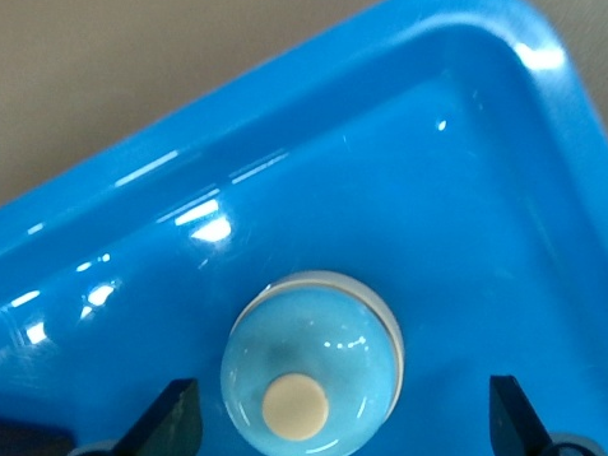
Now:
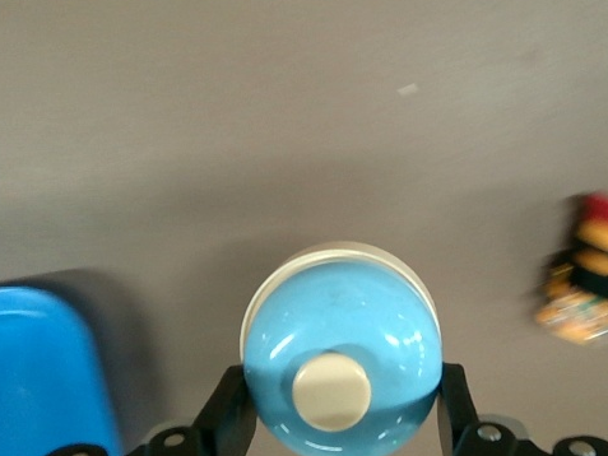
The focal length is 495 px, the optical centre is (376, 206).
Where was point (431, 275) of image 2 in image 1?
out of view
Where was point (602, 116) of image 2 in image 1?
out of view
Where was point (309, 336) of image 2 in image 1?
moved
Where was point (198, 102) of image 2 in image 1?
out of view
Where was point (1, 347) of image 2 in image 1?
[371, 161]
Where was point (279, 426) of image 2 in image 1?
moved
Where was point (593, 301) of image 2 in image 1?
out of view
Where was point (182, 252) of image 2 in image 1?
out of view
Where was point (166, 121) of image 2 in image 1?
out of view
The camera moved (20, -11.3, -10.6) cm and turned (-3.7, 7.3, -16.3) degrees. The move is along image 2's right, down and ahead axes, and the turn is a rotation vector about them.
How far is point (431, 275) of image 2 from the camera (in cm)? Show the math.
In image 1: out of view, so can't triangulate
Depth by eye ≈ 28.7 cm
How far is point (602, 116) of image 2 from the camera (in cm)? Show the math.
In image 1: out of view, so can't triangulate
Depth by eye ≈ 27.7 cm
